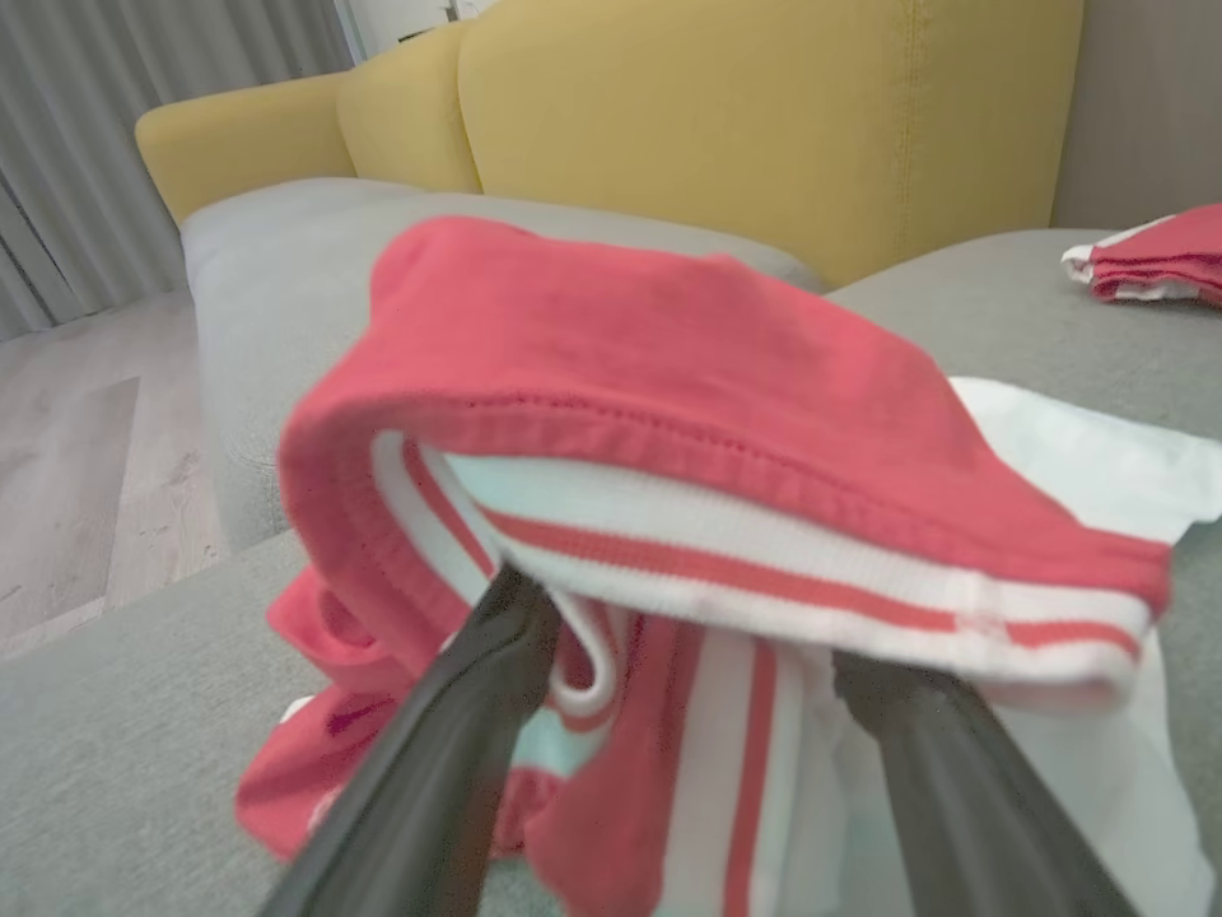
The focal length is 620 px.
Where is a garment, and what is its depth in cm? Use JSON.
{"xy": [611, 415], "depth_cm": 6.8}
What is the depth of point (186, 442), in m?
1.271
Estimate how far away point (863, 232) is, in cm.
63.2
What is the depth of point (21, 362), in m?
2.028
